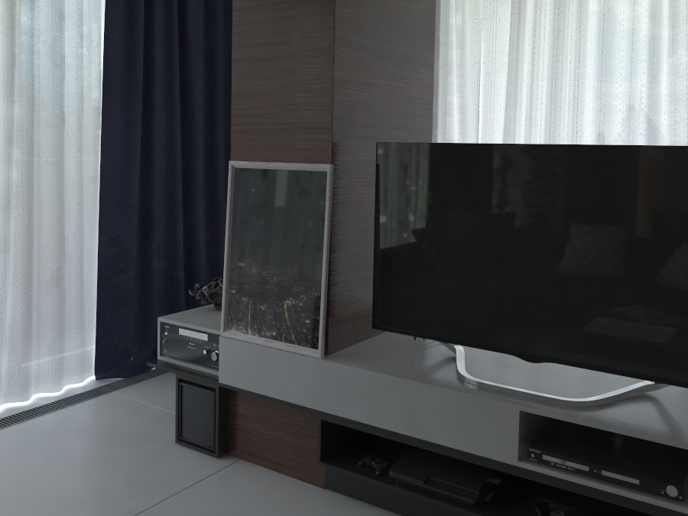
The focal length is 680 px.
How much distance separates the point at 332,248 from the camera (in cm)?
248

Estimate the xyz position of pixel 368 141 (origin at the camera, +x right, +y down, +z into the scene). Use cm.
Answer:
(10, -46, 261)

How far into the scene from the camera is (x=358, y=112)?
8.29 ft

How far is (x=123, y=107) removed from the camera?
3633 mm

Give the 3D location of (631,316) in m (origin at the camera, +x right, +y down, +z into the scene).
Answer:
(0.87, 0.17, 2.05)

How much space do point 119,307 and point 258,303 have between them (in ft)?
4.71

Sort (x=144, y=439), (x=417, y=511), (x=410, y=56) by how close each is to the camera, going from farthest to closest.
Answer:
(x=144, y=439) > (x=410, y=56) > (x=417, y=511)

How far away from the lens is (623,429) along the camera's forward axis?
6.25ft

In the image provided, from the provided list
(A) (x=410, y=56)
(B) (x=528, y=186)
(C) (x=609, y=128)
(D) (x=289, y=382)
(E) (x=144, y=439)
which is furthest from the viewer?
(C) (x=609, y=128)

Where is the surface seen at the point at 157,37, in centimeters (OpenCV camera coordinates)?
(-105, -124, 372)

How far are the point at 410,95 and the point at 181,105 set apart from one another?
1.72 m

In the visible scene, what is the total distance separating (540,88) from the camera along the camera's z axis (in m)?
3.48

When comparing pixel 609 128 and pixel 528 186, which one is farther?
pixel 609 128

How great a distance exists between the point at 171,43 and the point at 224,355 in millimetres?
1987

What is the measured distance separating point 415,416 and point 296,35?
4.63ft

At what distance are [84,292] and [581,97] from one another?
9.08 ft

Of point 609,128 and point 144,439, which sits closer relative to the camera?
point 144,439

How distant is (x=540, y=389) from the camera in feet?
7.25

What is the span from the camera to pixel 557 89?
11.0ft

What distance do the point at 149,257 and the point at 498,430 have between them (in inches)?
96.4

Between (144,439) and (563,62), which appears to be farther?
(563,62)

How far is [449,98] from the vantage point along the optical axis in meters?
3.74

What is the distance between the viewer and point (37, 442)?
2.97 meters
